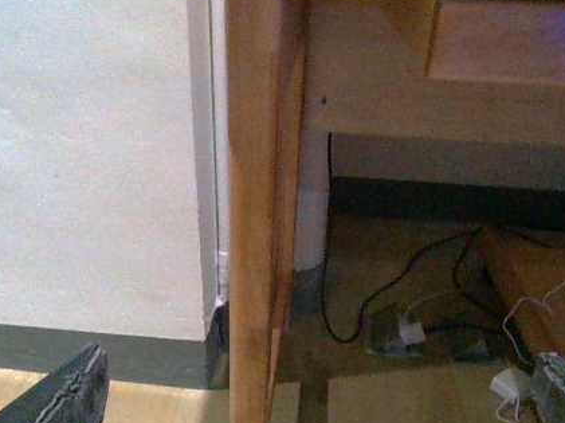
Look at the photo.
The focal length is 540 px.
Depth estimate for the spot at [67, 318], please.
33.1 inches

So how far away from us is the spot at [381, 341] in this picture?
43.9 inches

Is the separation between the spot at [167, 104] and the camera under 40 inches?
Yep

